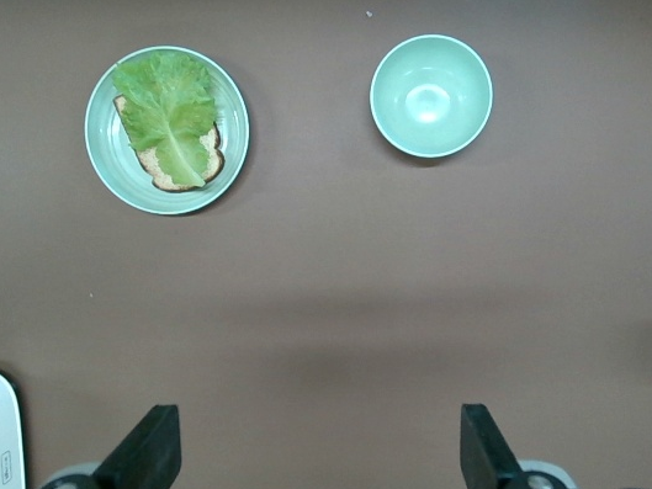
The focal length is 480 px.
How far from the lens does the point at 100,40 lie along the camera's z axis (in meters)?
0.597

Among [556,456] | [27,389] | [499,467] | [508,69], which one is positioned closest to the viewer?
[499,467]

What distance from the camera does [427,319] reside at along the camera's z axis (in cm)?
59.3

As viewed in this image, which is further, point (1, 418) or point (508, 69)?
point (1, 418)

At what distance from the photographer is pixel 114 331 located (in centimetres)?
63.0

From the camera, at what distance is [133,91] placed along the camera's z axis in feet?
1.847

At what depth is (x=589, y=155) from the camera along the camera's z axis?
0.558m

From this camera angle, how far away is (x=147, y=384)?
0.633 m

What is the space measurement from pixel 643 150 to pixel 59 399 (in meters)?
0.805

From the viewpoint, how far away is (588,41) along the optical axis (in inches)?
21.50

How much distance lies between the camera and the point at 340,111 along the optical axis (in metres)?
0.579

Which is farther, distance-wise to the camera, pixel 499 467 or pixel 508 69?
pixel 508 69

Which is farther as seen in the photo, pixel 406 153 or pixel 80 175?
pixel 80 175

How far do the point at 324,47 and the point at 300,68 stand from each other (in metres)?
0.039

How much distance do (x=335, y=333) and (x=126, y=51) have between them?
0.436 metres

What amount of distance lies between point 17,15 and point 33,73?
0.072 meters

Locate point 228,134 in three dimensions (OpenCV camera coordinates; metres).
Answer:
(-0.118, -0.134, 0.586)

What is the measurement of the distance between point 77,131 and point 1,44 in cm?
14.1

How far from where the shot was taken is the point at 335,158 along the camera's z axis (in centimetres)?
58.5

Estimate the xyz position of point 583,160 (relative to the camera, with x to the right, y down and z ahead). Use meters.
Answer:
(0.313, -0.102, 0.559)

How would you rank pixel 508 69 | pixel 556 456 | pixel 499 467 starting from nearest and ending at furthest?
1. pixel 499 467
2. pixel 508 69
3. pixel 556 456

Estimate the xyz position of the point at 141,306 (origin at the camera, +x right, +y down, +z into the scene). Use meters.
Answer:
(-0.235, 0.078, 0.623)

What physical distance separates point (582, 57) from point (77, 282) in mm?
688
